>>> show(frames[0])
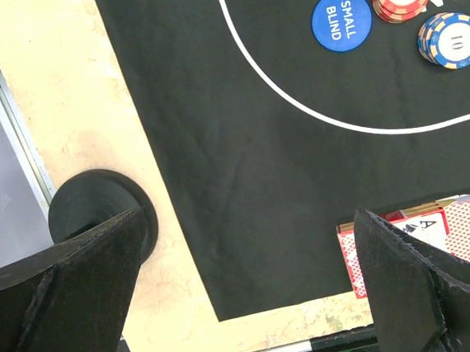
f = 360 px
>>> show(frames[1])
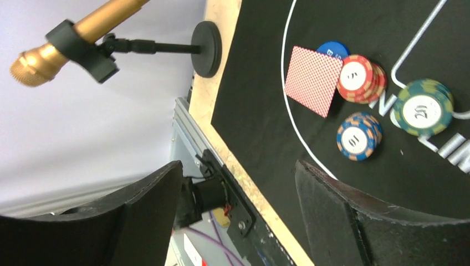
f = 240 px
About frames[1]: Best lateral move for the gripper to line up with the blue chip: right.
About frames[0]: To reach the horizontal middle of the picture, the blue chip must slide left.
